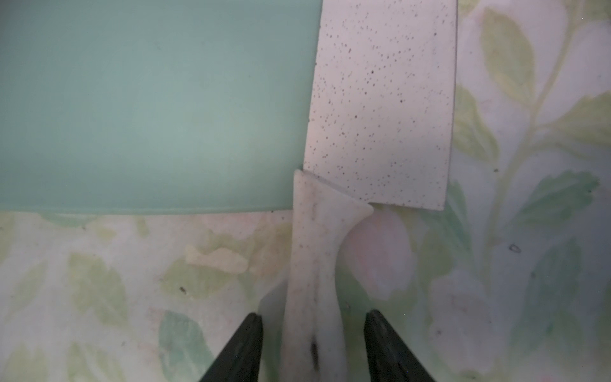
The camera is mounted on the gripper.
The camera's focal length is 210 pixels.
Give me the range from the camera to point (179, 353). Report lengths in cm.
9.9
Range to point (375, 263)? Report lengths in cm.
10.3
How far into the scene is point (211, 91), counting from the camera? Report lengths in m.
0.101
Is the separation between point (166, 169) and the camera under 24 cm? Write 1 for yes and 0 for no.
1
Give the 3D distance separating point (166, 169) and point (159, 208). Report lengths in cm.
1.7
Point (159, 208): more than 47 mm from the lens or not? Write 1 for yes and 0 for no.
1
